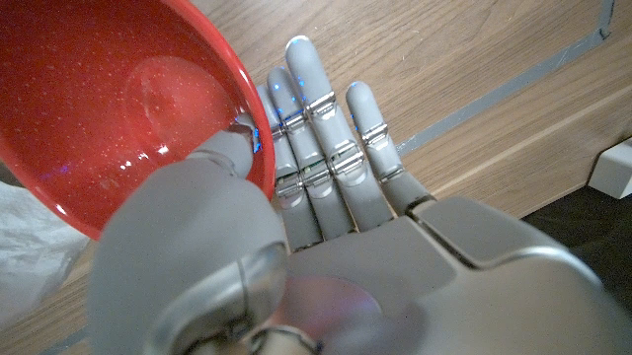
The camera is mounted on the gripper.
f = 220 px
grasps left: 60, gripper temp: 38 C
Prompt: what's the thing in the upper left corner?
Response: a shiny red bowl

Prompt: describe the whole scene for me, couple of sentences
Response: A grey robotic hand has its thumb over the rim of a glossy red bowl, with its other fingers extended beside it. Below is a wood-grain surface with a strip of grey tape across it. Something white and crinkled sits at the left edge, and a white blocky object is at the right.

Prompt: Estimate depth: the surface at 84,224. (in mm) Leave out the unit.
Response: 141

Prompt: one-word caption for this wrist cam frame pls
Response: Grasping

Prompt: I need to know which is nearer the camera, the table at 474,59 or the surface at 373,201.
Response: surface at 373,201

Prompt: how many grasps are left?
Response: 60 grasps

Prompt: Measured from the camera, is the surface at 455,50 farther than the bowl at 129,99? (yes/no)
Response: yes

